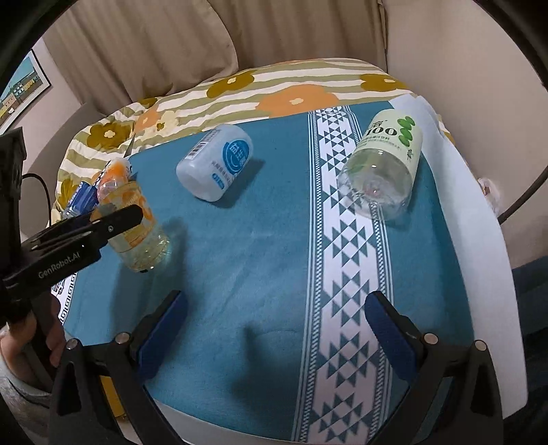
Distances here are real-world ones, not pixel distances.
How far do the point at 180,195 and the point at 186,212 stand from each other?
0.117ft

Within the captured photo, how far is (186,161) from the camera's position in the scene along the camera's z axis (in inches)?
7.42

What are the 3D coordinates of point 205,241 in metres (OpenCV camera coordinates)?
(-0.071, 0.008, 0.210)

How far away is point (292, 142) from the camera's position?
255 millimetres

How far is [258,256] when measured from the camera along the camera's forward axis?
189 mm

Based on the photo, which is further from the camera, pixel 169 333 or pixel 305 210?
pixel 305 210

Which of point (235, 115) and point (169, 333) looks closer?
point (169, 333)

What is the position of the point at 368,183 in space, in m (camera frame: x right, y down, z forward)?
(0.079, -0.041, 0.162)

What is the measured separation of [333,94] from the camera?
0.616m

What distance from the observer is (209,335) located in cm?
16.1

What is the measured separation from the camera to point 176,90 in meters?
1.138

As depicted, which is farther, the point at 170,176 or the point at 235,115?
the point at 235,115

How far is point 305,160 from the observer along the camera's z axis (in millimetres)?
233

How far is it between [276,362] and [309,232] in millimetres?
115

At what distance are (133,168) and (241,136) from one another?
0.283 m

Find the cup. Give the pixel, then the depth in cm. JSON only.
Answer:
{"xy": [138, 227], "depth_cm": 16.2}

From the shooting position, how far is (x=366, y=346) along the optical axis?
13.1cm

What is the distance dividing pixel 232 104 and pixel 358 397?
0.917 m
